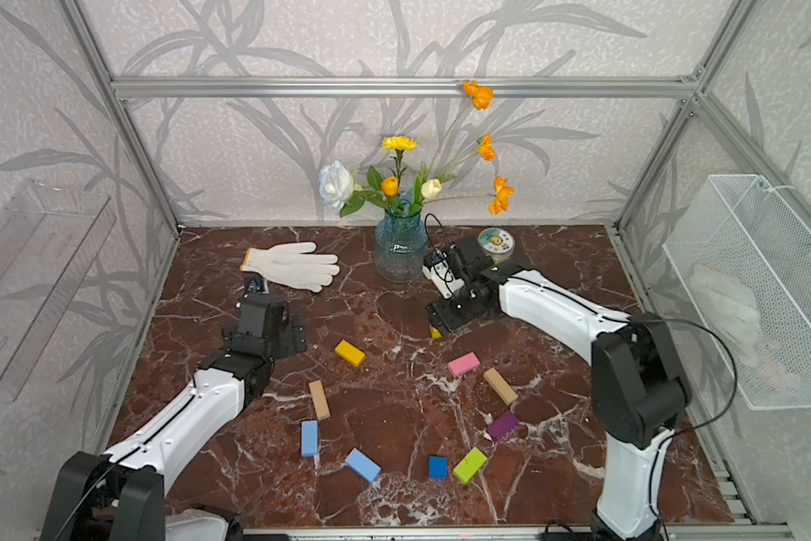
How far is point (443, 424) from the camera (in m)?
0.900
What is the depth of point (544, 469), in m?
0.849
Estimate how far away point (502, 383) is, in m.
0.945
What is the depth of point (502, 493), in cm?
82.2
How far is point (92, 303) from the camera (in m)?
0.939
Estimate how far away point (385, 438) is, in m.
0.887
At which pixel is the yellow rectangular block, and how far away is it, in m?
(351, 355), 0.988 m
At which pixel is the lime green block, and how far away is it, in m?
(473, 461), 0.847 m
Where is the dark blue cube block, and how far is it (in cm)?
(438, 467), 84.9 cm
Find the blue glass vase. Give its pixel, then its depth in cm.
(402, 242), 103.3 cm
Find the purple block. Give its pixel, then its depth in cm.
(501, 427), 89.4 cm
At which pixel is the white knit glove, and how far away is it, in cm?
(299, 265), 114.6 cm
